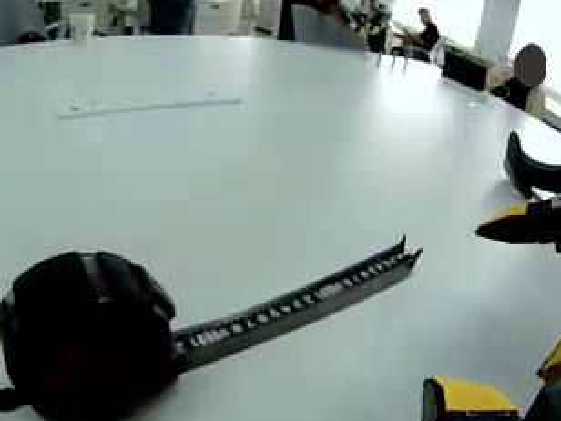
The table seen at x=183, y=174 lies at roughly 40.4 centimeters from the camera.
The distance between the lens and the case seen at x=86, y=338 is 13.7 centimeters.
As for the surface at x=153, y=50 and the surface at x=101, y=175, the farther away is the surface at x=153, y=50.
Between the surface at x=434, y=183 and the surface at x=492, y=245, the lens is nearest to the surface at x=492, y=245.
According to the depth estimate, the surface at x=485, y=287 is 35.4 centimeters from the camera.
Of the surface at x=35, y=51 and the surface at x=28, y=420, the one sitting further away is the surface at x=35, y=51.
